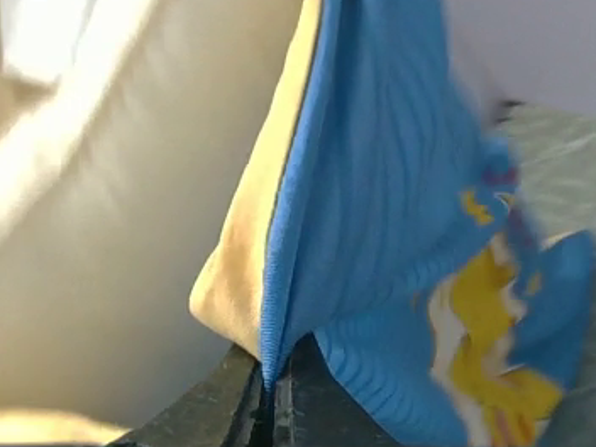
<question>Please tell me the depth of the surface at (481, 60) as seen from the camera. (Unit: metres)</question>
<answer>About 0.957 metres from the camera.</answer>
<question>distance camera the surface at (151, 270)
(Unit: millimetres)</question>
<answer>I'd estimate 159 millimetres.</answer>
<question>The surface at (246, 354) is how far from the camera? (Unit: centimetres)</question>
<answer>Close to 11.2 centimetres.</answer>
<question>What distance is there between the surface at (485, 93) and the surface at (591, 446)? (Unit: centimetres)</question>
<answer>It's about 55.2 centimetres.</answer>
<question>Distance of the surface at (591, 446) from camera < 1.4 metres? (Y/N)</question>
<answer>Y</answer>
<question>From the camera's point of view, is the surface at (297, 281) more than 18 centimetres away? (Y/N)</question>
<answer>N</answer>
